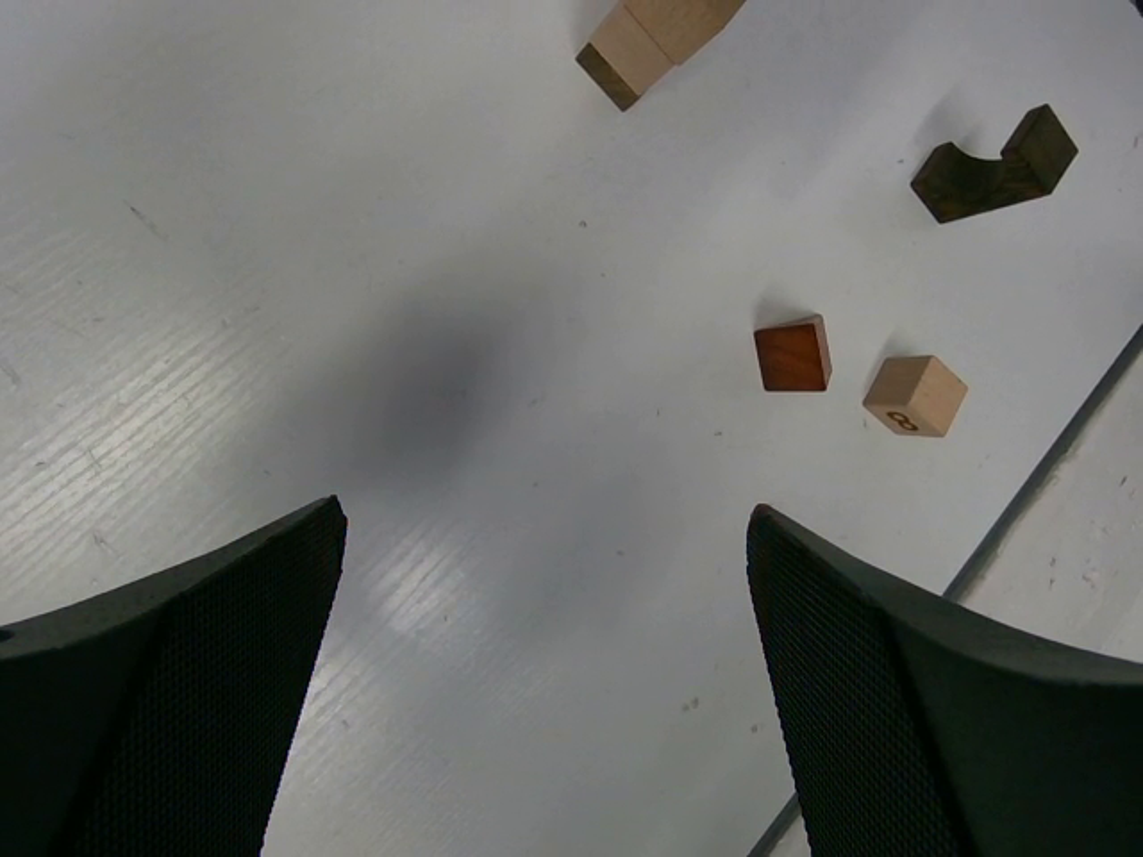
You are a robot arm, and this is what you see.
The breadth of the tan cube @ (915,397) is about 4.0cm.
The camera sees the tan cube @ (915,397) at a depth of 33.1cm.
